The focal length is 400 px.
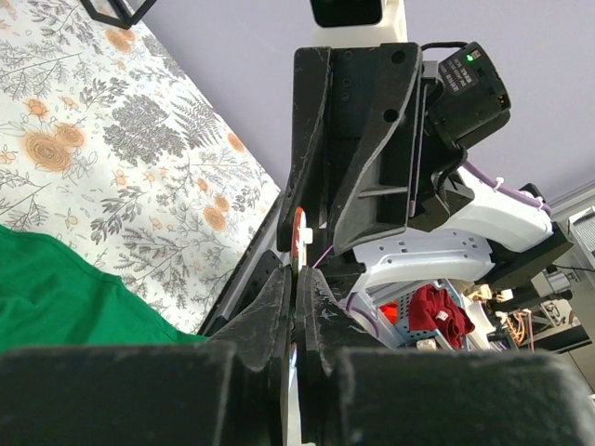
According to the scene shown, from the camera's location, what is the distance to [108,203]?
1.390 ft

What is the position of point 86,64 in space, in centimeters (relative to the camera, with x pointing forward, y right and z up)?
(50.9, -26.7, 20.1)

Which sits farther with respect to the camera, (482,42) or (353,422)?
(482,42)

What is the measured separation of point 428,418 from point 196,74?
0.775 m

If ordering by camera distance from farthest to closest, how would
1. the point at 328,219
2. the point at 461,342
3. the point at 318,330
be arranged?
1. the point at 461,342
2. the point at 328,219
3. the point at 318,330

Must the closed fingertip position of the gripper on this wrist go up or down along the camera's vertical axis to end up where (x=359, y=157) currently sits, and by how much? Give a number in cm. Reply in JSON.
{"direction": "up", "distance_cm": 5.1}

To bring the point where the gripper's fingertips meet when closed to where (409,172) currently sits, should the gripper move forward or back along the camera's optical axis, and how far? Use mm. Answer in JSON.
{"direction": "forward", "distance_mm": 72}

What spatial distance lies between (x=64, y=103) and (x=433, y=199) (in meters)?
0.404

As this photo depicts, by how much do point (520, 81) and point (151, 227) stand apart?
1.956 ft

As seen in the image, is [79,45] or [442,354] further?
[79,45]

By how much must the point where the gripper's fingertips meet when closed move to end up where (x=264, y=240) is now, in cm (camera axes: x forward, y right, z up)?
(48.5, -5.2, -0.7)

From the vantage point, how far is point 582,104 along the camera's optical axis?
62.9 cm

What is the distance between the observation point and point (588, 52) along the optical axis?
1.947ft

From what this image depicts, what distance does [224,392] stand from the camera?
0.115ft

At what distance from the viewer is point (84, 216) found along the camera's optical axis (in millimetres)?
391

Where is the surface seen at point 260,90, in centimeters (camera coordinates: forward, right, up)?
(72.1, -6.6, 23.8)

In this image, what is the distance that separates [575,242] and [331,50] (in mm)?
838

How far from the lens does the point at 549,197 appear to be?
2.322 ft

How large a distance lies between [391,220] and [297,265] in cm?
10.4

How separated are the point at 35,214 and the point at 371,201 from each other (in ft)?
0.993

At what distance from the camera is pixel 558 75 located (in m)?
0.615

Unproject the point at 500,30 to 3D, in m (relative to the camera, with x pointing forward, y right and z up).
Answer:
(0.600, 0.309, 0.293)

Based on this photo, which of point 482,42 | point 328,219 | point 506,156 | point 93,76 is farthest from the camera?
point 506,156

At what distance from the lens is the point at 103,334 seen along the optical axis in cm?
33.6

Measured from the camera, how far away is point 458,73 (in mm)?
274

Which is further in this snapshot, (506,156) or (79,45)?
(506,156)

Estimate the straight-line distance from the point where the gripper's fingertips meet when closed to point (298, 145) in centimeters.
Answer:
8.0
